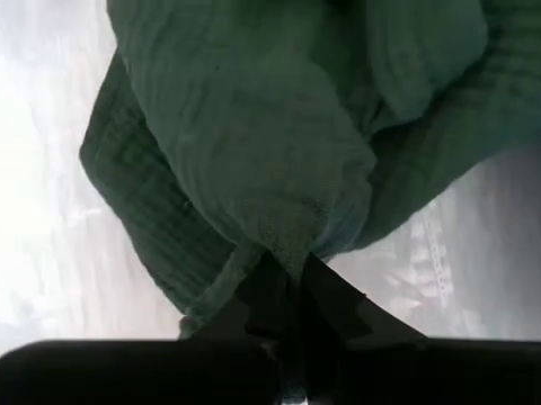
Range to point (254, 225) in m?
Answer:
~0.106 m
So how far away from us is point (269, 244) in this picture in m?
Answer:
~0.102 m
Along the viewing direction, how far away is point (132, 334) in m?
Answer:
~0.180 m
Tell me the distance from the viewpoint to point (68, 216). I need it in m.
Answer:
~0.179 m
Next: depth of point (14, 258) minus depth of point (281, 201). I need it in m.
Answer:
~0.076 m
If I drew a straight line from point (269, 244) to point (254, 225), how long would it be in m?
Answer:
~0.008 m
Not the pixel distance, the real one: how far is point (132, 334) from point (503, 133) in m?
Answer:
~0.183 m
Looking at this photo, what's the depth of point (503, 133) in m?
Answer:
~0.129 m
